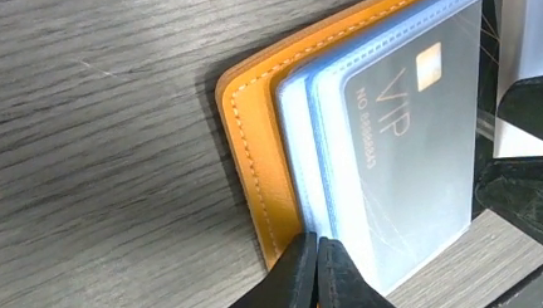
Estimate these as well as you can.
Query: distance camera the point at column 524, row 299
[centimeters] Number only.
Result: 30.2
Query: Which one's nearer, the point at column 528, row 78 or the point at column 429, row 279?
Result: point at column 528, row 78
Query: how far apart the point at column 208, row 111 and the point at column 429, row 279
[centimeters] Number only.
Result: 14.0
Query: Find the depth of the point at column 116, row 37. [centimeters] Number only.
Result: 10.0
Query: How much distance separates the camera from the point at column 318, row 262 in centimeters? Number only.
Result: 12.0
Query: Can you measure the point at column 116, row 37 to the point at column 524, row 299 in centimeters? Number only.
Result: 28.8
Query: Not the pixel distance, the real one: how far is the point at column 318, row 262 from the point at column 528, row 78 in centimeters? Number only.
Result: 8.6
Query: What's the distance from my viewpoint to the point at column 402, row 239 in centimeters? Number only.
Result: 16.3
